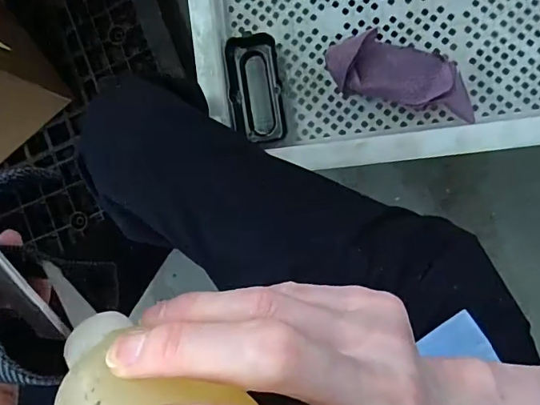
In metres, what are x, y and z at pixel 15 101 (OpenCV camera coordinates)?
(-0.425, -0.169, 0.771)

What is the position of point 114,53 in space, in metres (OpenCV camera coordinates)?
(-0.294, -0.281, 0.879)

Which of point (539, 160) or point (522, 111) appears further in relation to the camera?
point (539, 160)

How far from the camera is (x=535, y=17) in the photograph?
458 millimetres

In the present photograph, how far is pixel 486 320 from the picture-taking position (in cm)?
39.3

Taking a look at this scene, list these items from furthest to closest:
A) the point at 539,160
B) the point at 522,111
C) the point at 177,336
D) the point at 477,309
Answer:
1. the point at 539,160
2. the point at 522,111
3. the point at 477,309
4. the point at 177,336

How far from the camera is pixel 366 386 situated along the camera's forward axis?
0.153m

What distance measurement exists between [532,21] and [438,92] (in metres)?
0.117

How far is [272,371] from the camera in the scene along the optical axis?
13.5 cm

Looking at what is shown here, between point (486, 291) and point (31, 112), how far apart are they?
76.5 cm

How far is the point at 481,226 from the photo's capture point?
0.940m

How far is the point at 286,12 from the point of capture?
485 millimetres

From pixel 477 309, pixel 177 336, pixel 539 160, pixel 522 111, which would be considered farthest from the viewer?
pixel 539 160

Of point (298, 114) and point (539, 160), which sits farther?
point (539, 160)

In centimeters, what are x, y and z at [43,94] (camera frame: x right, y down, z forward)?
(-39.9, -19.1, 81.7)

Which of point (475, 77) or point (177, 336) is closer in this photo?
point (177, 336)

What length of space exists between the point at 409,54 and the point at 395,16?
4.8cm

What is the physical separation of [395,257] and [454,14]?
251mm

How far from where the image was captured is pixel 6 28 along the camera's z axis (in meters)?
0.857

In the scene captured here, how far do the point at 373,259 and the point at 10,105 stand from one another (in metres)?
0.677

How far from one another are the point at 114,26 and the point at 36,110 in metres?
0.212

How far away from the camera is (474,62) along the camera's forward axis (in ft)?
1.528

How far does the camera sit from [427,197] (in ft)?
3.099
